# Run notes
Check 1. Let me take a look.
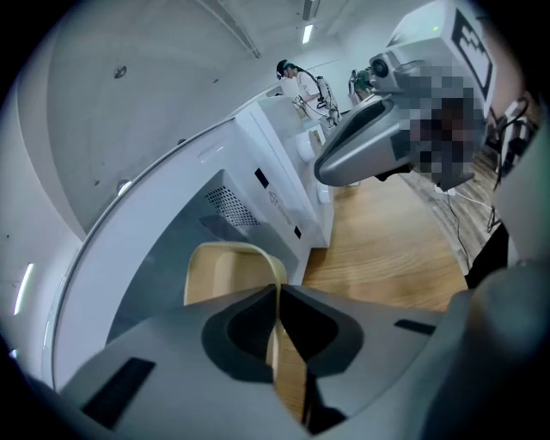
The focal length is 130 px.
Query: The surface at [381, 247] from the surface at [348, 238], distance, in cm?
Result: 6.9
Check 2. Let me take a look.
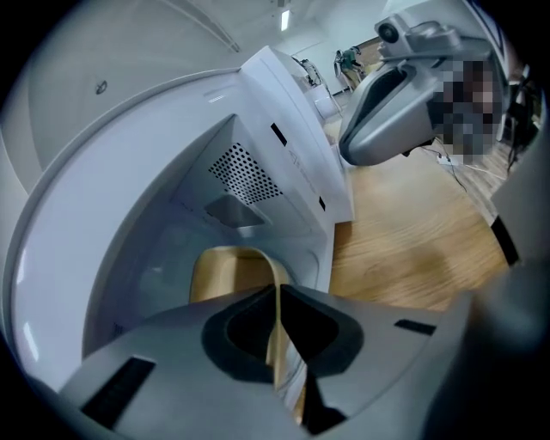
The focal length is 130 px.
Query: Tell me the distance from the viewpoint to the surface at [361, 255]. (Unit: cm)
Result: 19.2
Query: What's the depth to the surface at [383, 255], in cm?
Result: 16.8
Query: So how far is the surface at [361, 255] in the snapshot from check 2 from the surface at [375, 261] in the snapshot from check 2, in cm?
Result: 2.5
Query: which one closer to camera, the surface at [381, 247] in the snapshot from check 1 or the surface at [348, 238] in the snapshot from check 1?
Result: surface at [381, 247] in the snapshot from check 1
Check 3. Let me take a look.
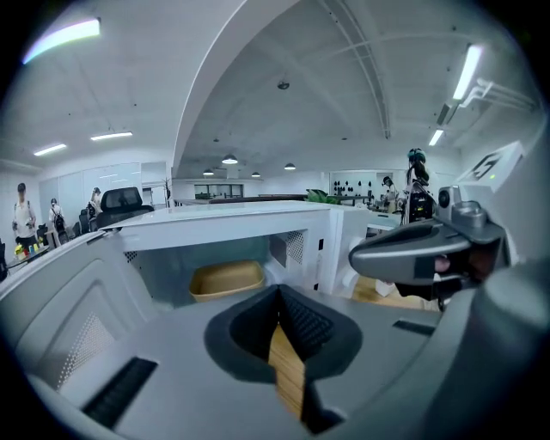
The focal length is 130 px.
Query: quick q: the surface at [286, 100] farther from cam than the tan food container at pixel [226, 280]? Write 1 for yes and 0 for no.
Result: 1
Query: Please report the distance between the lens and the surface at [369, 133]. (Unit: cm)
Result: 370.1
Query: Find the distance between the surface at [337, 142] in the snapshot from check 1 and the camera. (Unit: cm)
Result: 10.2
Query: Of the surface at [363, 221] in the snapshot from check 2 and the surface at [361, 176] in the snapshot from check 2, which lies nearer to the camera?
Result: surface at [363, 221] in the snapshot from check 2
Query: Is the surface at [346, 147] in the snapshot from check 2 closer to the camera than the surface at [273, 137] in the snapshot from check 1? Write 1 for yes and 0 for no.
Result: 1
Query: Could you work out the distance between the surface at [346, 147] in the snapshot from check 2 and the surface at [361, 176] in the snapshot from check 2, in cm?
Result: 23.6
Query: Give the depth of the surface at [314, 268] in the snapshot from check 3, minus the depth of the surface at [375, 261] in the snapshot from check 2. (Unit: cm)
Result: 6.5
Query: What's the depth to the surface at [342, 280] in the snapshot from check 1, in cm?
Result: 20.7
